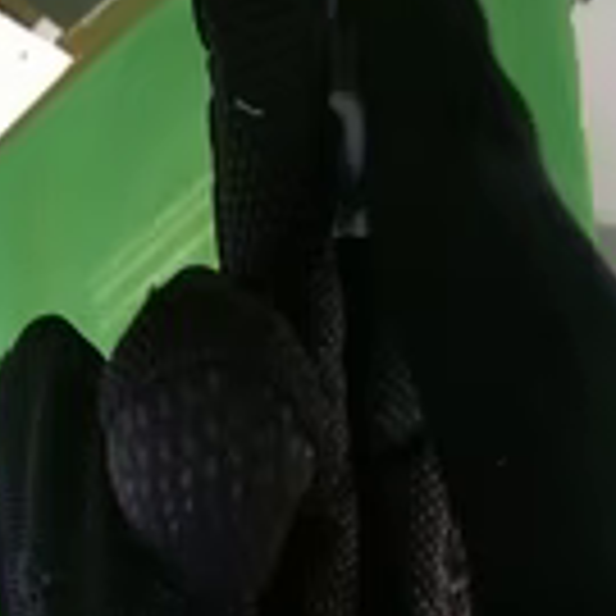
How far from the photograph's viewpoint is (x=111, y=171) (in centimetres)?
119.8

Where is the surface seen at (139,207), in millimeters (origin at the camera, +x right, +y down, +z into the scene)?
(-411, -138, 1224)

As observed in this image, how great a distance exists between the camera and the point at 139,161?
1207 mm

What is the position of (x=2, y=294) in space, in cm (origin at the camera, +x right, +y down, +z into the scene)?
(-75.3, -2.3, 118.3)

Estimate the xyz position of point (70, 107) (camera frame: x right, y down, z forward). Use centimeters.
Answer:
(-55.2, -26.5, 115.6)

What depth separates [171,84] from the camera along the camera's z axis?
119.4cm

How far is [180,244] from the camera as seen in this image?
49.47 inches

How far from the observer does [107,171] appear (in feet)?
3.92

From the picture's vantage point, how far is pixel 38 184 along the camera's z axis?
3.829ft

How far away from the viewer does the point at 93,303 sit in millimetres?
1235

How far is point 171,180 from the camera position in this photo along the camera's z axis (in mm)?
1229

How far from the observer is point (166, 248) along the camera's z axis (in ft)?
4.11
